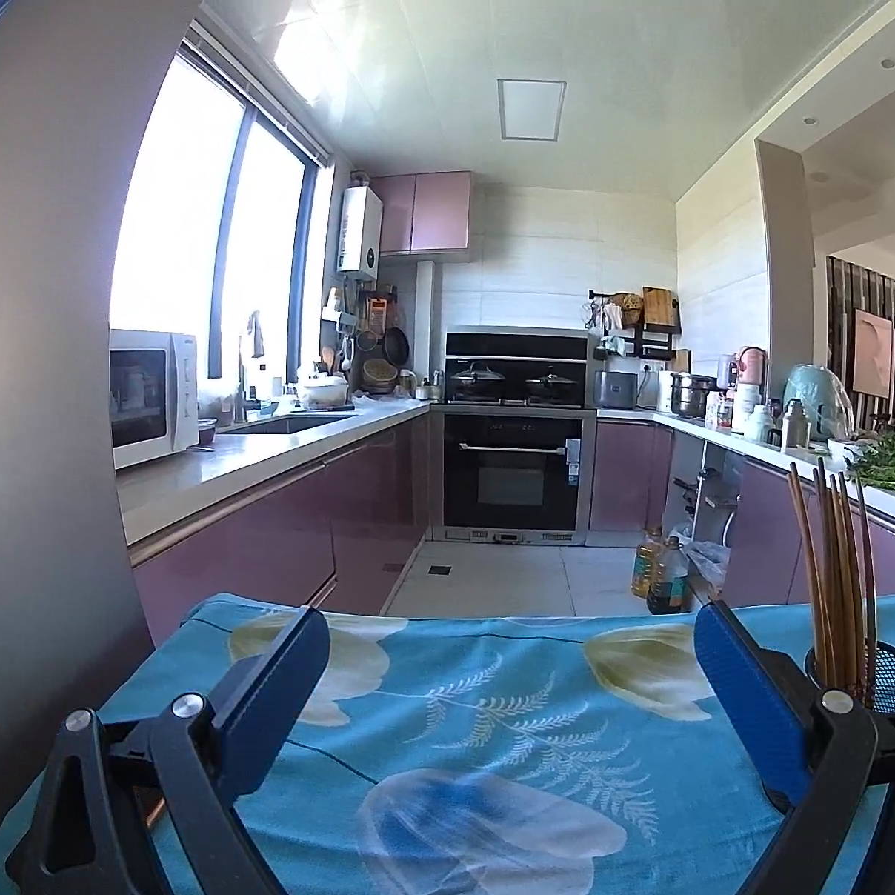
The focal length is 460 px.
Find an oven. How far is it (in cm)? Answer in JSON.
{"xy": [518, 474], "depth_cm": 251.3}
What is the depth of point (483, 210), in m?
2.677
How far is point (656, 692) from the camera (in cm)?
32.7
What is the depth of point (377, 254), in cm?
245.3
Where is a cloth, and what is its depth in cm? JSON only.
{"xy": [476, 741], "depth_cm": 27.1}
